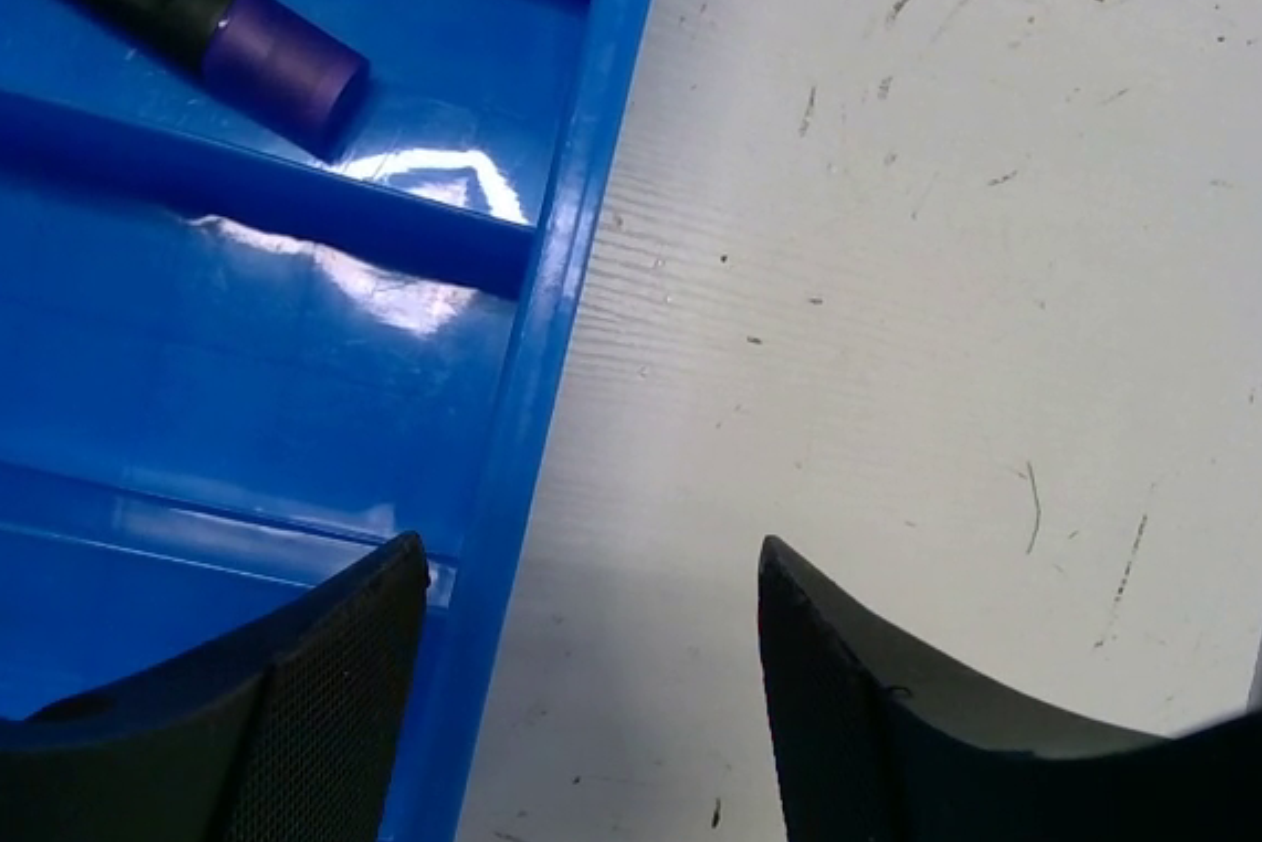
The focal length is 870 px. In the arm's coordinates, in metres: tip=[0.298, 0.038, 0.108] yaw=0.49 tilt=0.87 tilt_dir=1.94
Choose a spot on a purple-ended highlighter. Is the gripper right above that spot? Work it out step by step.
Purple-ended highlighter: at (200, 14)
Where the gripper would land: (554, 510)
Error right in the image ≈ -0.088 m
Error up in the image ≈ 0.120 m
Image right, in the arm's axes = (cos(yaw), sin(yaw)) = (cos(0.49), sin(0.49)) = (0.882, 0.471)
Image up, in the arm's axes = (-sin(yaw), cos(yaw)) = (-0.471, 0.882)
Move = error right * image right + error up * image up = -0.088 * (0.882, 0.471) + 0.120 * (-0.471, 0.882) = (-0.134, 0.064) m
Target = tip + move = (0.298, 0.038) + (-0.134, 0.064) = (0.164, 0.102) m
Length of the move = sqrt((-0.134)^2 + 0.064^2) = 0.148 m
Lined up (within 0.02 m)? 0.148 >= 0.02, so no
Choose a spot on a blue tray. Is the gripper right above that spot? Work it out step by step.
Blue tray: at (224, 359)
Where the gripper would land: (554, 510)
Error right in the image ≈ -0.087 m
Error up in the image ≈ 0.041 m
Image right, in the arm's axes = (cos(yaw), sin(yaw)) = (cos(0.49), sin(0.49)) = (0.882, 0.471)
Image up, in the arm's axes = (-sin(yaw), cos(yaw)) = (-0.471, 0.882)
Move = error right * image right + error up * image up = -0.087 * (0.882, 0.471) + 0.041 * (-0.471, 0.882) = (-0.096, -0.005) m
Target = tip + move = (0.298, 0.038) + (-0.096, -0.005) = (0.202, 0.033) m
Length of the move = sqrt((-0.096)^2 + (-0.005)^2) = 0.096 m
Lined up (within 0.02 m)? 0.096 >= 0.02, so no
